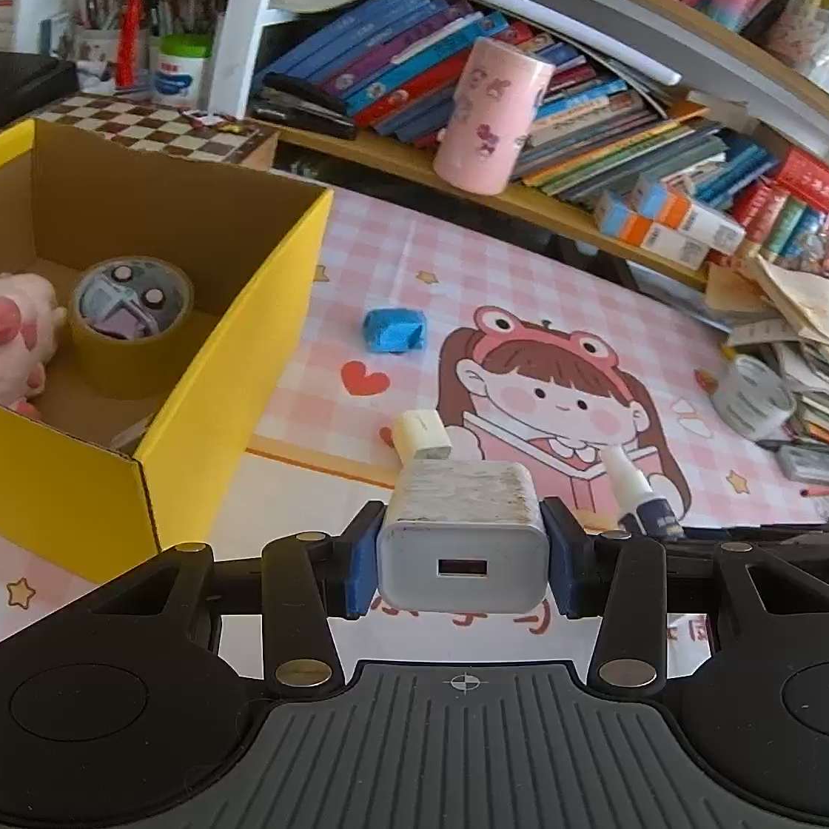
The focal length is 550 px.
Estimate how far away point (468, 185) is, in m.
0.568
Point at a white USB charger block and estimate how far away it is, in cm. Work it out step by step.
Location: (464, 537)
Opposite edges: (380, 534), (547, 538)
Span in pixels = √((547 − 380)² + (538 − 534)²) = 167 px
Actual span ≈ 3.7 cm
Depth = focal length × actual span ÷ span in pixels = 550 × 3.7 ÷ 167 = 12.2 cm
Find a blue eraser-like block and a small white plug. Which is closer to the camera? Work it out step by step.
Blue eraser-like block: at (394, 330), depth ≈ 37.8 cm
Small white plug: at (422, 435), depth ≈ 30.8 cm
Comparison: 30.8 < 37.8
Answer: small white plug
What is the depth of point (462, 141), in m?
0.540
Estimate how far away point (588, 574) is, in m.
0.098
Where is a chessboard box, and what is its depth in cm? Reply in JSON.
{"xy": [163, 126], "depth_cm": 45.0}
